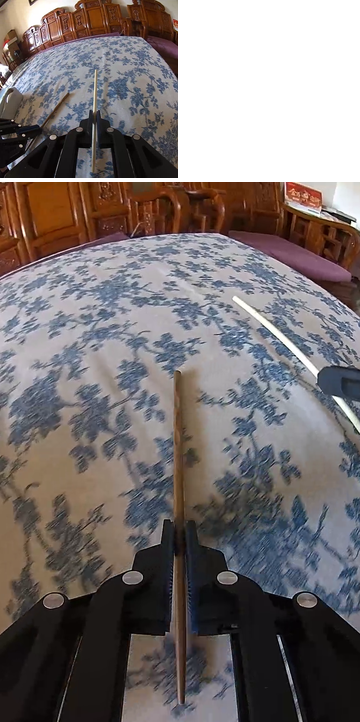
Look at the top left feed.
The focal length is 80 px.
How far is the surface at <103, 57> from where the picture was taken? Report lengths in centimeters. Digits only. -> 29.1
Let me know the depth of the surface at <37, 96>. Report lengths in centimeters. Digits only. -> 23.9
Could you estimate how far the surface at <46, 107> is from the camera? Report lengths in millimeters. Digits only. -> 200
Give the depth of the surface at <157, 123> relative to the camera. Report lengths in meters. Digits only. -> 0.105
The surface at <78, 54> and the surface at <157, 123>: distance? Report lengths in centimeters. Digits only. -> 38.3
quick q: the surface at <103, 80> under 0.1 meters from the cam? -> No
